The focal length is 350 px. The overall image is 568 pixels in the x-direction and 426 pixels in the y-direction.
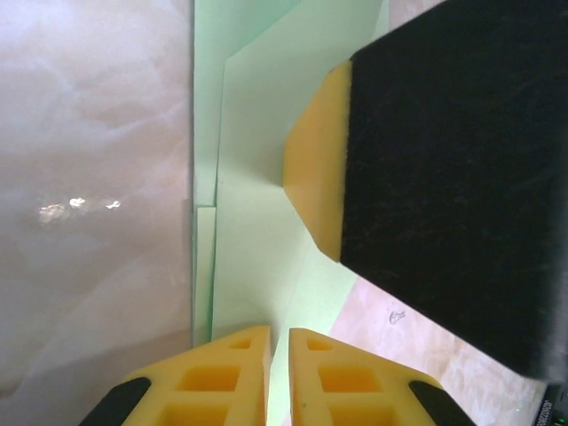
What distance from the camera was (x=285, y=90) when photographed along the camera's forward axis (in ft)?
0.338

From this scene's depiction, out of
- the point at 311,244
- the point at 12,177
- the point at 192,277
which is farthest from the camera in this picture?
the point at 311,244

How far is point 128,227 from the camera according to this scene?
0.078m

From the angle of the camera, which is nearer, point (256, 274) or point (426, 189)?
point (426, 189)

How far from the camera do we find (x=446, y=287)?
4.2 centimetres

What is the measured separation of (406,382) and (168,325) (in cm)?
5.5

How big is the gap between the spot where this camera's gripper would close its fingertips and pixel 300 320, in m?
0.021

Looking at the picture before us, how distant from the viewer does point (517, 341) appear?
0.126ft

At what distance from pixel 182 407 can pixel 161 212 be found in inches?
1.70

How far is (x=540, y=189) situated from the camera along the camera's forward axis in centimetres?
3.5

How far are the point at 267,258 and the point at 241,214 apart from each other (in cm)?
1.6

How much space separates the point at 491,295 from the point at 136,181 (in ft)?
0.233

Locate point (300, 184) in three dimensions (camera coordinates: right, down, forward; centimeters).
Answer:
(0.5, -0.7, 7.6)

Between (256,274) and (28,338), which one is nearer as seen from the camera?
(28,338)

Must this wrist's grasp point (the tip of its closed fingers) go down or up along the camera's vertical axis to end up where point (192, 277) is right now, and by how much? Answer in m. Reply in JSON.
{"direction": "up", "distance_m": 0.019}

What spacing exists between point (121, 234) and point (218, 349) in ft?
0.108

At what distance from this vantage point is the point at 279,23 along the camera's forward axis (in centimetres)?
10.1

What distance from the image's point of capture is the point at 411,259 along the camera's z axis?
0.146 ft

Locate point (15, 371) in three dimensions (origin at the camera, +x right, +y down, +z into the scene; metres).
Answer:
(-0.049, 0.029, 0.064)

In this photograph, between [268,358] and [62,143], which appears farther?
[268,358]

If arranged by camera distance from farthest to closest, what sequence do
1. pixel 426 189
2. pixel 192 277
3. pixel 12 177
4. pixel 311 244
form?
pixel 311 244
pixel 192 277
pixel 12 177
pixel 426 189

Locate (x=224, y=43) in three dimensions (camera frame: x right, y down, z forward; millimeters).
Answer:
(-14, -46, 92)

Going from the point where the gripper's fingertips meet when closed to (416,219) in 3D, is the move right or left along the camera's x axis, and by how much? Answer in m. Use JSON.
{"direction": "right", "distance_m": 0.016}

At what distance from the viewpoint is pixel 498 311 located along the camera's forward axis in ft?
0.128

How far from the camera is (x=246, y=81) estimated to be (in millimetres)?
96

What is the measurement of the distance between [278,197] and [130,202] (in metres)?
0.042

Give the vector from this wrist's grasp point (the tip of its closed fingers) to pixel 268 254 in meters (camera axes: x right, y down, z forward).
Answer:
(-0.004, -0.023, 0.009)
